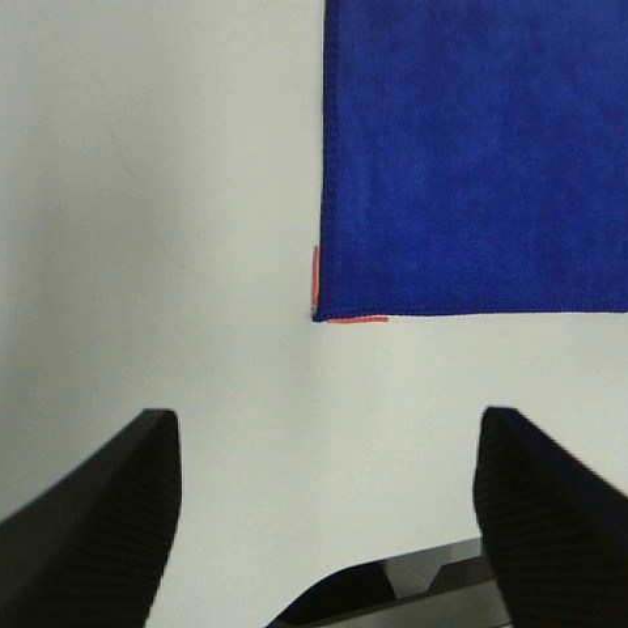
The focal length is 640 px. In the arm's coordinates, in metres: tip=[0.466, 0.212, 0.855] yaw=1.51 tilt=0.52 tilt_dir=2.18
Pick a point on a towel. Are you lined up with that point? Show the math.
Towel: pixel (540, 145)
Where the gripper would land: (182, 356)
Gap right in the image ≈ 0.170 m
Gap up in the image ≈ 0.090 m
Image right, in the arm's axes = (cos(yaw), sin(yaw)) = (cos(1.51), sin(1.51)) = (0.061, 0.998)
Image up, in the arm's axes = (-sin(yaw), cos(yaw)) = (-0.998, 0.061)
Move = gap right · image right + gap up · image up = 0.170 · (0.061, 0.998) + 0.090 · (-0.998, 0.061) = (-0.079, 0.175) m
Goal = tip + move = (0.466, 0.212) + (-0.079, 0.175) = (0.387, 0.387) m
Distance to move = √((-0.079)² + 0.175²) = 0.192 m
Lined up (within 0.02 m)? 0.192 ≥ 0.02, so no
